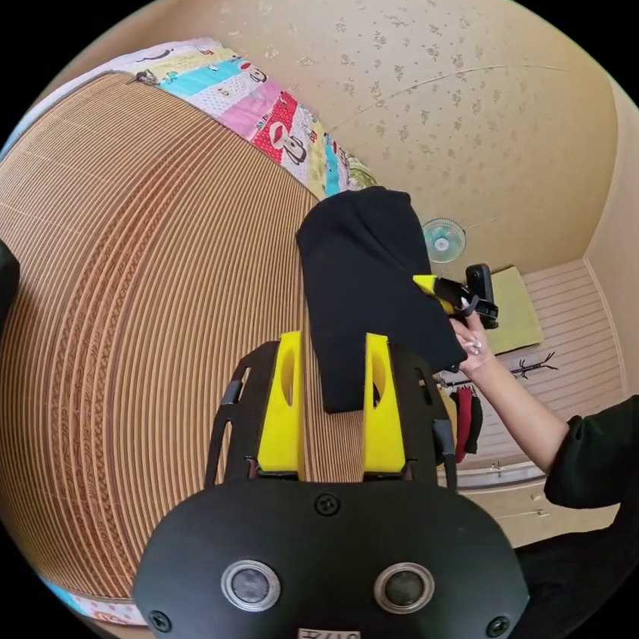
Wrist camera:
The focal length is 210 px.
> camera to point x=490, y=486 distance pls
The camera is 119.4 cm from point x=490, y=486.
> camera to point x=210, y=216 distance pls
The camera is 29.9 cm from point x=210, y=216.
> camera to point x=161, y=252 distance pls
The camera is 22.5 cm from point x=161, y=252.
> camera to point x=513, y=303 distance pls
The camera is 181.4 cm from point x=513, y=303.
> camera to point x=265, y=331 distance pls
The camera is 32.5 cm from point x=265, y=331.
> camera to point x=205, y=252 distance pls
The camera is 27.8 cm from point x=205, y=252.
